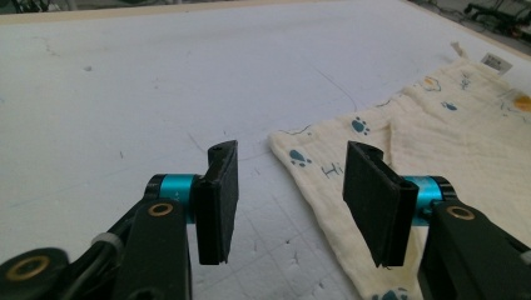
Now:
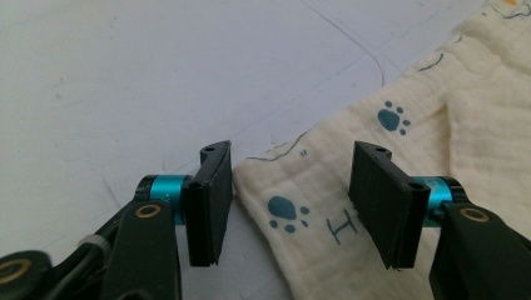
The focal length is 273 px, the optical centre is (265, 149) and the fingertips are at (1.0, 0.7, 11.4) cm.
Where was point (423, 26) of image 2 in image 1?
[380, 86]
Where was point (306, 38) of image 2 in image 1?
[309, 82]
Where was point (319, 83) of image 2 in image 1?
[318, 105]
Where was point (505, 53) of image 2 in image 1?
[424, 106]
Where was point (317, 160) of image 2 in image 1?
[317, 138]
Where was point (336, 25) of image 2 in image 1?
[328, 78]
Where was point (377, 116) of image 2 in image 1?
[351, 123]
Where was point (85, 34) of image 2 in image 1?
[171, 57]
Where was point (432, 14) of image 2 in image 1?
[386, 81]
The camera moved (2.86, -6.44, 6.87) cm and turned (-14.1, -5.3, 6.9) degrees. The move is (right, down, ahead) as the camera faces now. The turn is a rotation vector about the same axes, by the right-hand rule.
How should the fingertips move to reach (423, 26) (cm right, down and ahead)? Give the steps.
Same point in image 1: (380, 86)
Lens distortion: small
Without the rotation = (380, 86) rotated by (14.1, 5.3, -6.9) degrees = (411, -13)
Shift in y = -13 - 26 = -39 px
Pixels from centre = -13 - 149 = -162 px
Depth = (focal length × move down - pixels from centre × move ahead) / shift = (273 × (-6.44) - (-162) × 6.87) / (-39) = (-1758.12 - (-1112.94)) / (-39) = -645.18 / (-39) = 16.5 cm
Right of the camera ≈ 9.7 cm
Down from the camera ≈ -7.5 cm
Offset = (right, down, depth) - fingertips = (9.7, -7.5, 16.5) - (1.0, 0.7, 11.4) = (8.7, -8.2, 5.1) cm
Is that point where the fingertips would close? no
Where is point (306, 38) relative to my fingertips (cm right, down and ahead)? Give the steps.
Same point in image 1: (309, 82)
Lens distortion: small
Without the rotation = (309, 82) rotated by (14.1, 5.3, -6.9) degrees = (328, -5)
Shift in y = -5 - 38 = -43 px
Pixels from centre = -5 - 149 = -154 px
Depth = (focal length × move down - pixels from centre × move ahead) / shift = (273 × (-6.44) - (-154) × 6.87) / (-43) = (-1758.12 - (-1057.98)) / (-43) = -700.14 / (-43) = 16.3 cm
Right of the camera = (x - centre x) × depth / focal length = (306 - 265) × 16.3 / 273 = 2.4 cm
Down from the camera = (y - centre y) × depth / focal length = (38 - 149) × 16.3 / 273 = -6.6 cm
Offset = (right, down, depth) - fingertips = (2.4, -6.6, 16.3) - (1.0, 0.7, 11.4) = (1.4, -7.3, 4.9) cm
Is that point where the fingertips would close? no
